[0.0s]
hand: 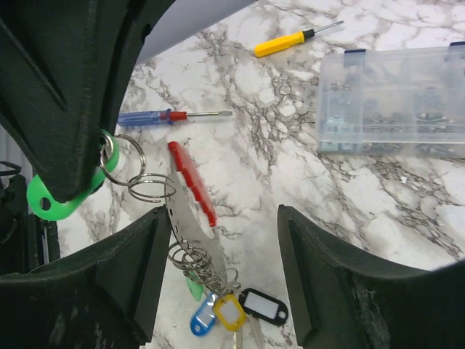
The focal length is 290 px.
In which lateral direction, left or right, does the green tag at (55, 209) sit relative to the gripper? left
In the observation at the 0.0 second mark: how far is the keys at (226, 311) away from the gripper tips 6.0 inches
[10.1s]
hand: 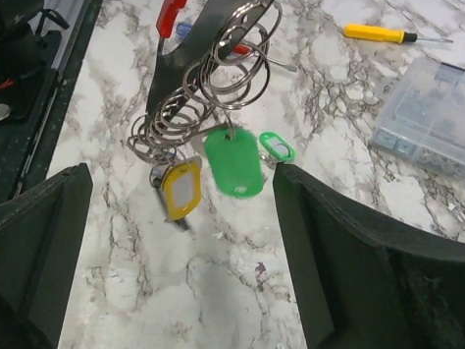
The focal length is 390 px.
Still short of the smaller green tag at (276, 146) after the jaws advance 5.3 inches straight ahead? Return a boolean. true
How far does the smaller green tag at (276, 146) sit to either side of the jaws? 3.7 inches right
